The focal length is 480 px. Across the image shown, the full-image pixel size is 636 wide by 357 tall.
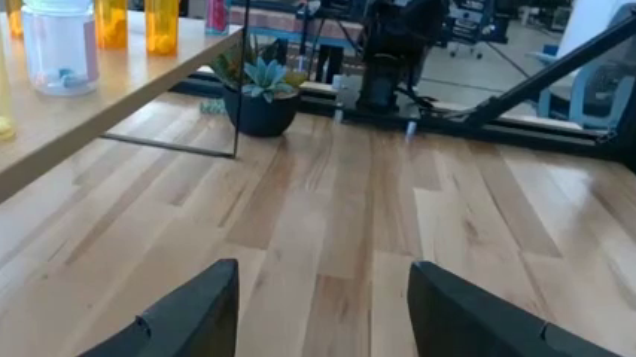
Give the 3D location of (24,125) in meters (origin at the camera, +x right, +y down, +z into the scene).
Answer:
(-0.126, -0.023, 0.200)

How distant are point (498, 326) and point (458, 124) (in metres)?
0.687

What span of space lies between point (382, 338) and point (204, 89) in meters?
0.527

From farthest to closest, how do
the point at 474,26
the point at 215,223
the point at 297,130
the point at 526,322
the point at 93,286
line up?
the point at 297,130
the point at 474,26
the point at 215,223
the point at 93,286
the point at 526,322

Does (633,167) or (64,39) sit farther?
(633,167)

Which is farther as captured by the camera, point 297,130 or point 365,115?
point 365,115

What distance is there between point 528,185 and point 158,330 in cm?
60.6

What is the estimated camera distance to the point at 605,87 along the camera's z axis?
2.422ft

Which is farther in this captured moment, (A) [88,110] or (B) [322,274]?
(B) [322,274]

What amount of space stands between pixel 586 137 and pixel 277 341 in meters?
0.634

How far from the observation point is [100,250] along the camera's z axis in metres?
0.364

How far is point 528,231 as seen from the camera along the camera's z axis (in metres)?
0.495

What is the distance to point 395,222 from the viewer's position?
1.551ft

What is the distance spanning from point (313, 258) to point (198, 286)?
314 millimetres

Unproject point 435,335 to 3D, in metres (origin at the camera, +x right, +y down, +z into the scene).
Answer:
(0.022, 0.030, 0.092)

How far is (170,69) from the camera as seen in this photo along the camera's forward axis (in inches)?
12.38

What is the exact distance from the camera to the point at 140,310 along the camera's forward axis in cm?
31.2

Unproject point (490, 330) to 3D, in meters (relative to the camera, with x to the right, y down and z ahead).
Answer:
(0.026, 0.023, 0.074)

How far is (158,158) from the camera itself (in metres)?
0.530

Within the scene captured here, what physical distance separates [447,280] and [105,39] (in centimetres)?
32.5

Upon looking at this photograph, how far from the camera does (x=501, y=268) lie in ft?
1.390

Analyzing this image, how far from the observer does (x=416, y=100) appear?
2.424 ft

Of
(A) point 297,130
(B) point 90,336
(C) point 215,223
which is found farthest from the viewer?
(A) point 297,130
